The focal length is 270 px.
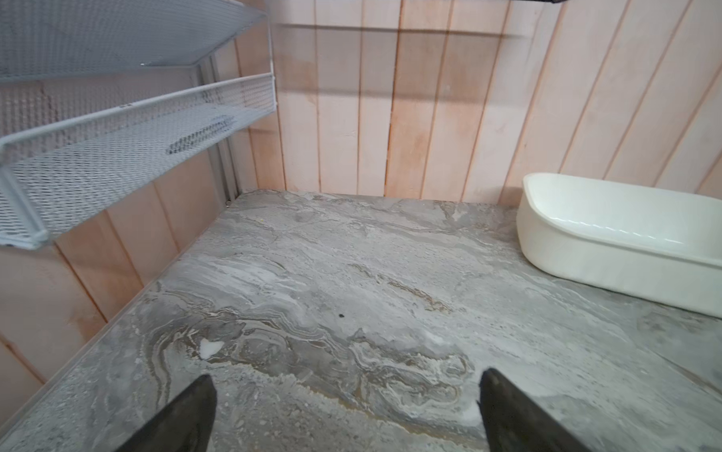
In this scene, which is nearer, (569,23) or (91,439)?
(91,439)

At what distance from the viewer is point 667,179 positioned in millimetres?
442

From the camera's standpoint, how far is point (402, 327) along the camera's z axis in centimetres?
25.6

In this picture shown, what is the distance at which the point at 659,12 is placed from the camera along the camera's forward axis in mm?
354

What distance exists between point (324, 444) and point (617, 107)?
53.9 cm

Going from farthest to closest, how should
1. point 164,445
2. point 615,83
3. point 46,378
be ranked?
point 615,83, point 46,378, point 164,445

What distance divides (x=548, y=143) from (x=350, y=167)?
312mm

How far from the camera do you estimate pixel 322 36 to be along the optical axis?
390 millimetres

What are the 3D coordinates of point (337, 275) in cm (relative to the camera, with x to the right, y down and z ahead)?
(-2.8, 5.3, 30.9)

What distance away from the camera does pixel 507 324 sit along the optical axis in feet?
0.867

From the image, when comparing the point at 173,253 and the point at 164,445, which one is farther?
the point at 173,253

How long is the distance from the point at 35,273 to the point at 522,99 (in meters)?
0.600

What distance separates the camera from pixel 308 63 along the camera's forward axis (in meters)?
0.407

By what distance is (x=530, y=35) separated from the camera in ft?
1.226

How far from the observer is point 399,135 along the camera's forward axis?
0.445m

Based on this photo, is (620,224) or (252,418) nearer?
(252,418)

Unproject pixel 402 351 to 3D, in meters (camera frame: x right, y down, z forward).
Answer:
(0.036, 0.103, 0.235)

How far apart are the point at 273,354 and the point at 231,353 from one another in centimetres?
3.6

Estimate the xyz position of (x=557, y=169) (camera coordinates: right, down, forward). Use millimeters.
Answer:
(315, -84, 449)

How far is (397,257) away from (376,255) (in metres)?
0.026

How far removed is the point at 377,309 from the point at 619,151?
449 mm

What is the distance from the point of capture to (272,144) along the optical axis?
1.535ft

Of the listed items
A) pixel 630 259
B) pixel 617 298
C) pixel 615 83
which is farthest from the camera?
pixel 615 83
